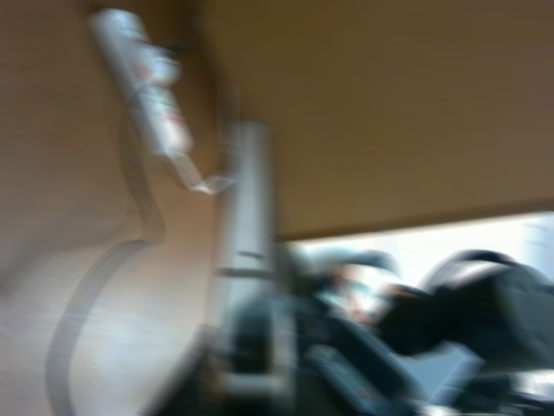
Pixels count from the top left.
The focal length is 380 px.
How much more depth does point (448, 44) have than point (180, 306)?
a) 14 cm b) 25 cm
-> b)
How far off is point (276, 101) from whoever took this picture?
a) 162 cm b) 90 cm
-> b)
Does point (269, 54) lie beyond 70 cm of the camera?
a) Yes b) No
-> a)
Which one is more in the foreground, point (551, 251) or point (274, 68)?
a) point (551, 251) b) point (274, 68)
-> b)
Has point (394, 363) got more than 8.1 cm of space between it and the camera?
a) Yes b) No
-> a)
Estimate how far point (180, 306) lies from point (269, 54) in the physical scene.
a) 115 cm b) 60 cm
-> b)
